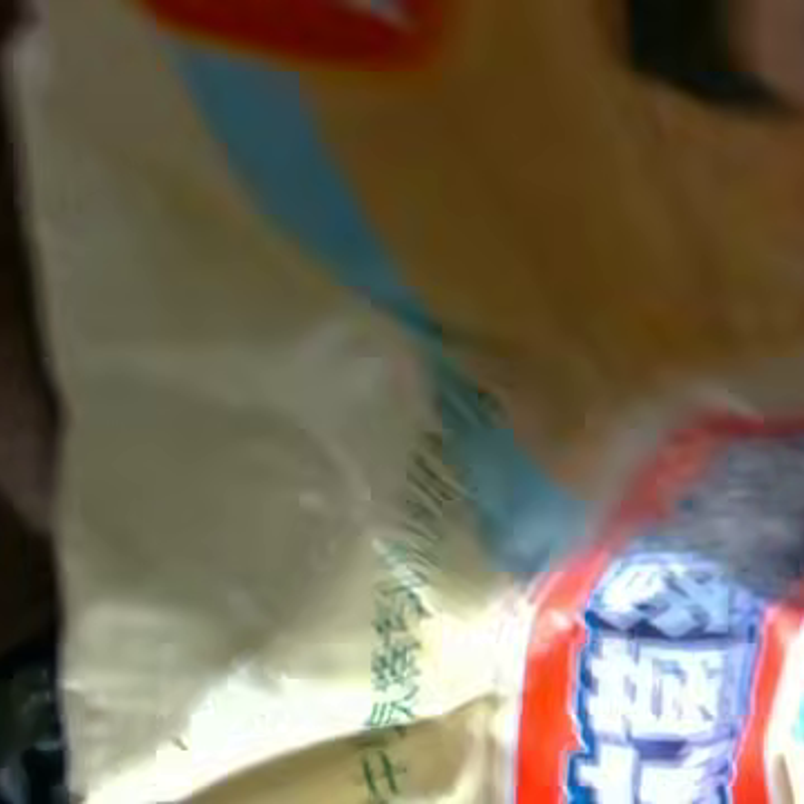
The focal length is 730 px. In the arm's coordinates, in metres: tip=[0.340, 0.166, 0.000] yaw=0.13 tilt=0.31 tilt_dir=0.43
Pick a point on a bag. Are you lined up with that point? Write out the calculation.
Bag: at (396, 447)
Spot straight below the gripper: (434, 665)
Offset right in the picture ≈ -0.005 m
Offset up in the picture ≈ 0.032 m
Picture right, in the arm's axes = (cos(yaw), sin(yaw)) = (cos(0.13), sin(0.13)) = (0.992, 0.130)
Picture up, in the arm's axes = (-sin(yaw), cos(yaw)) = (-0.130, 0.992)
Move = offset right · picture right + offset up · picture up = -0.005 · (0.992, 0.130) + 0.032 · (-0.130, 0.992) = (-0.009, 0.031) m
Goal = tip + move = (0.340, 0.166) + (-0.009, 0.031) = (0.331, 0.197) m
Distance to move = √((-0.009)² + 0.031²) = 0.032 m
Lined up (within 0.02 m)? 0.032 ≥ 0.02, so no
